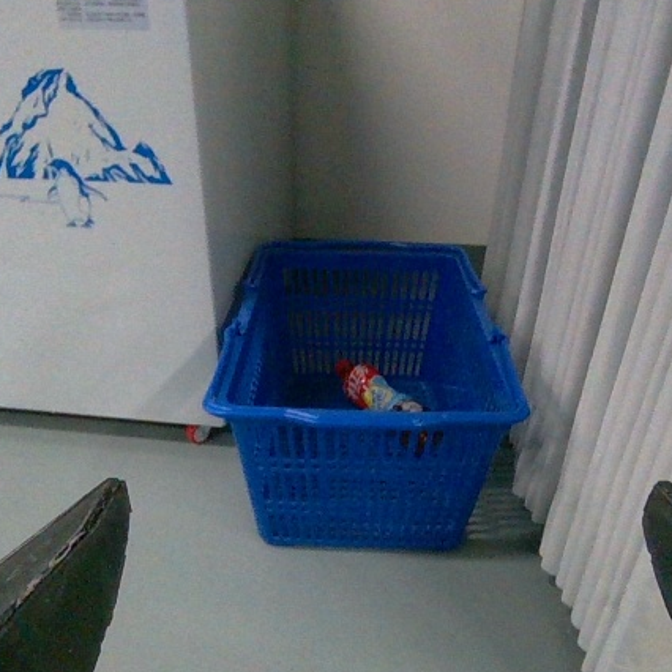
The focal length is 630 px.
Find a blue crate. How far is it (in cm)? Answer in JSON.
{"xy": [341, 474], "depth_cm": 74.0}
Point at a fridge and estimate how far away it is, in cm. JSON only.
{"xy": [57, 150], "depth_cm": 72.4}
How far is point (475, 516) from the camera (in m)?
0.850
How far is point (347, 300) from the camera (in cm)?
103.3
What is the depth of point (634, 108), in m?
0.535
